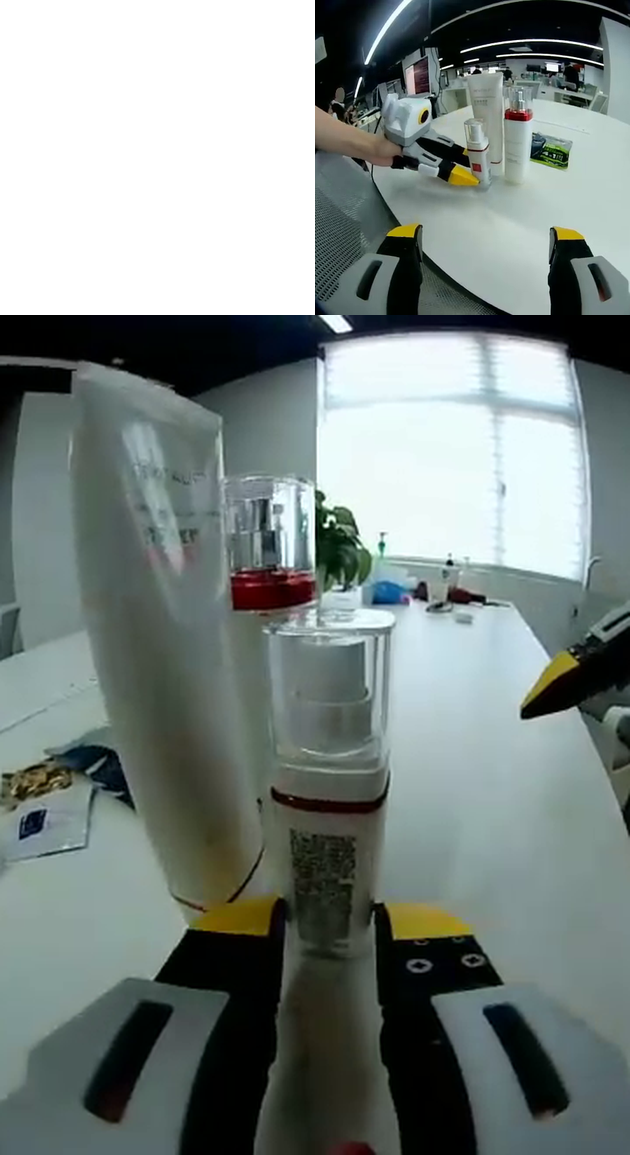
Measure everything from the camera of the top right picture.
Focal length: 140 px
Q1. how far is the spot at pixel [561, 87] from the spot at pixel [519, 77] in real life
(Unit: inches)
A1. Best guess: 121.3 in.

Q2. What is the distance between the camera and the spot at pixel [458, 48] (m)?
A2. Depth: 4.159 m.

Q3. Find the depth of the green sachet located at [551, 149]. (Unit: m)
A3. It's about 0.318 m away.

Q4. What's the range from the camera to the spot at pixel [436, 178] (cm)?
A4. 28.7 cm from the camera.

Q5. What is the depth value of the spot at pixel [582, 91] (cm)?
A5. The depth is 238.3 cm.

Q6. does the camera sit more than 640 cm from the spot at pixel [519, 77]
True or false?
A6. False.

